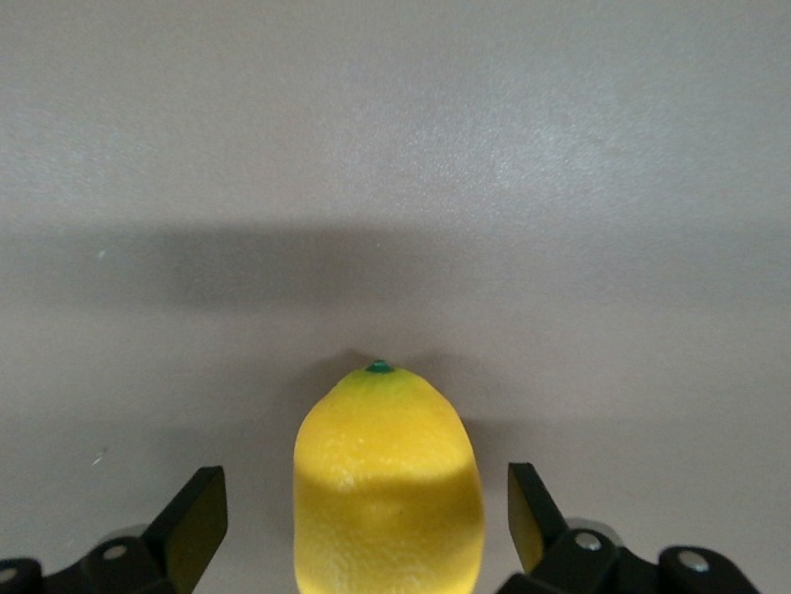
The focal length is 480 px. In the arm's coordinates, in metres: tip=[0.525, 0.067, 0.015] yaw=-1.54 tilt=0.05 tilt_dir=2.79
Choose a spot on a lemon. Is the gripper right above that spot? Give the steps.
Lemon: at (388, 501)
Going straight down, the gripper lands at: (367, 473)
Error right in the picture ≈ 0.008 m
Error up in the picture ≈ 0.014 m, after correcting for the viewing angle (in raw pixels, the point is below the landing spot)
Picture right, in the arm's axes = (cos(yaw), sin(yaw)) = (cos(-1.54), sin(-1.54)) = (0.031, -1.000)
Picture up, in the arm's axes = (-sin(yaw), cos(yaw)) = (1.000, 0.031)
Move = error right * picture right + error up * picture up = 0.008 * (0.031, -1.000) + 0.014 * (1.000, 0.031) = (0.014, -0.008) m
Target = tip + move = (0.525, 0.067) + (0.014, -0.008) = (0.539, 0.059) m
Length of the move = sqrt(0.014^2 + (-0.008)^2) = 0.016 m
Lined up (within 0.02 m)? 0.016 < 0.02, so yes
